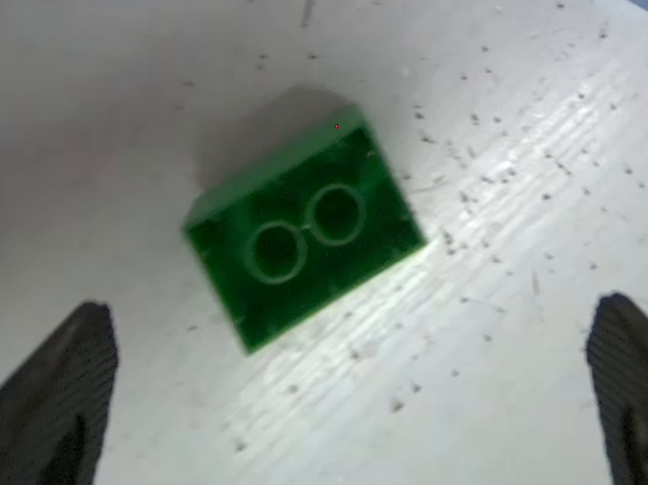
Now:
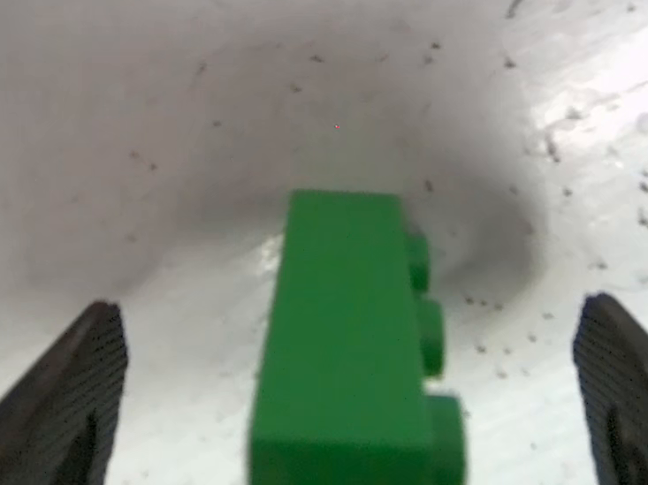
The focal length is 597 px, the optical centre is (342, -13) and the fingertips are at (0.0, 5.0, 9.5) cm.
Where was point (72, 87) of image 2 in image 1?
[29, 145]
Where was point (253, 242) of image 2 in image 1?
[174, 228]
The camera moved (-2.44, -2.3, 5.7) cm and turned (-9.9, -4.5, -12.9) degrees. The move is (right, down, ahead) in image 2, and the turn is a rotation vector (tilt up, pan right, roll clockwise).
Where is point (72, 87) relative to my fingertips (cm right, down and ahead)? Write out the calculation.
Match in image 1: (29, 145)
Lens distortion: small
With the camera's turn undone = (29, 145) rotated by (9.9, 4.5, 12.9) degrees = (77, -28)
Disparity in y = -28 − 87 = -115 px
Pixels from centre = -28 − (-13) = -15 px
Depth = (focal length × move down − pixels from centre × move ahead) / disparity = (597 × (-2.3) − (-15) × 5.7) / (-115) = (-1373.1 − (-85.5)) / (-115) = -1287.6 / (-115) = 11.2 cm
Right of the camera ≈ -5.0 cm
Down from the camera ≈ 1.7 cm
Offset = (right, down, depth) − fingertips = (-5.0, 1.7, 11.2) − (0.0, 5.0, 9.5) = (-5.0, -3.3, 1.7) cm
Is that point where the fingertips would close? no
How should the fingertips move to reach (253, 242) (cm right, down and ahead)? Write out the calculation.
Match in image 1: (174, 228)
Lens distortion: small
With the camera's turn undone = (174, 228) rotated by (9.9, 4.5, 12.9) degrees = (195, 77)
Disparity in y = 77 − 242 = -165 px
Pixels from centre = 77 − (-13) = 90 px
Depth = (focal length × move down − pixels from centre × move ahead) / disparity = (597 × (-2.3) − 90 × 5.7) / (-165) = (-1373.1 − 513) / (-165) = -1886.1 / (-165) = 11.4 cm
Right of the camera ≈ -1.7 cm
Down from the camera ≈ 4.6 cm
Offset = (right, down, depth) − fingertips = (-1.7, 4.6, 11.4) − (0.0, 5.0, 9.5) = (-1.7, -0.4, 1.9) cm
Is that point where the fingertips would close? no
